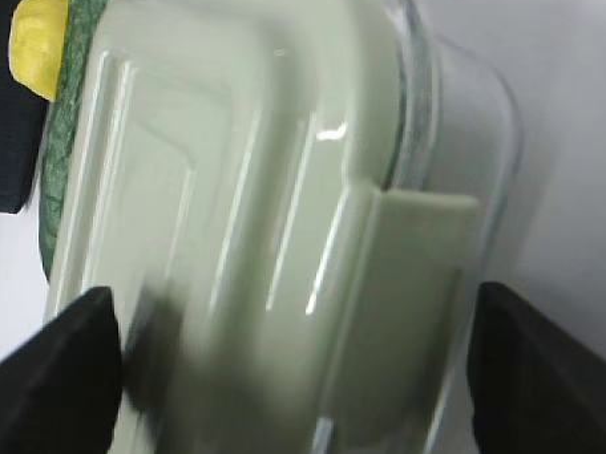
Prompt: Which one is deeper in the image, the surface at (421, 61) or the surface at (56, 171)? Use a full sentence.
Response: In terms of distance to the camera, between the surface at (56, 171) and the surface at (421, 61) the larger belongs to the surface at (56, 171).

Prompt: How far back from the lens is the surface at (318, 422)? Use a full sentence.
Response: From where the picture was taken, the surface at (318, 422) is about 0.097 meters away.

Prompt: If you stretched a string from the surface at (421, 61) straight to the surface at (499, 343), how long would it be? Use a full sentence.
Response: A string stretched from the surface at (421, 61) to the surface at (499, 343) would measure 0.046 meters.

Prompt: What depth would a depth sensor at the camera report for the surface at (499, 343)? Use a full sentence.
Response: The surface at (499, 343) is at a depth of 0.105 meters.

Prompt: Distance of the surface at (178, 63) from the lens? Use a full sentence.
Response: The camera is separated from the surface at (178, 63) by 0.115 meters.

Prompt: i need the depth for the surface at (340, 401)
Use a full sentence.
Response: In this image, the depth of the surface at (340, 401) is roughly 0.097 meters.

